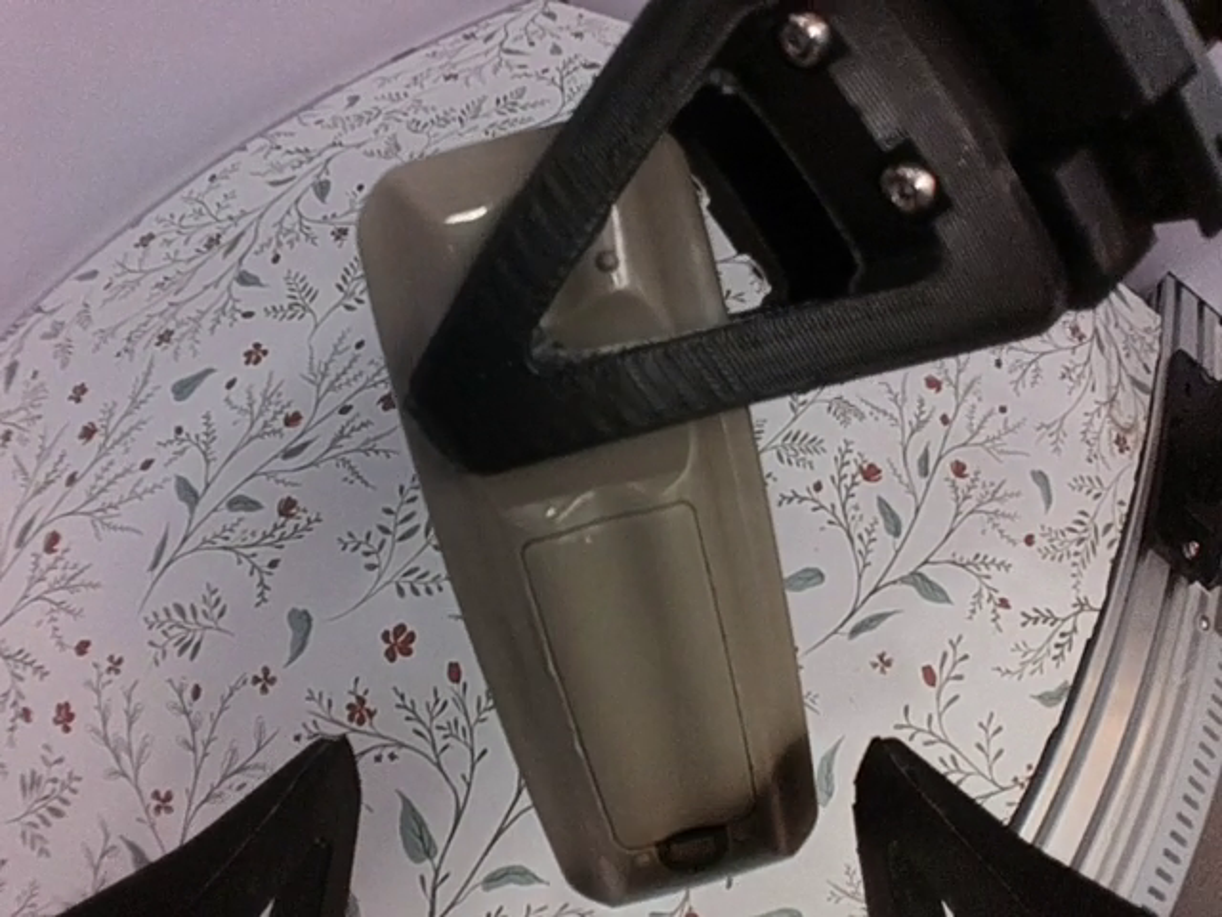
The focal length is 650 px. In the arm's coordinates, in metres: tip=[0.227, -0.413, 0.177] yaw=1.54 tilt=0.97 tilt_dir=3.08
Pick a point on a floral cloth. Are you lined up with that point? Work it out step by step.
Floral cloth: at (226, 593)
Where the gripper would land, going straight down: (608, 785)
Offset right in the picture ~ -0.180 m
Offset up in the picture ~ 0.079 m
Picture right, in the arm's axes = (cos(yaw), sin(yaw)) = (cos(1.54), sin(1.54)) = (0.031, 1.000)
Picture up, in the arm's axes = (-sin(yaw), cos(yaw)) = (-1.000, 0.031)
Move = offset right * picture right + offset up * picture up = -0.180 * (0.031, 1.000) + 0.079 * (-1.000, 0.031) = (-0.085, -0.178) m
Target = tip + move = (0.227, -0.413) + (-0.085, -0.178) = (0.142, -0.591) m
Length of the move = sqrt((-0.085)**2 + (-0.178)**2) = 0.197 m
Lined up (within 0.02 m)? 0.197 >= 0.02, so no
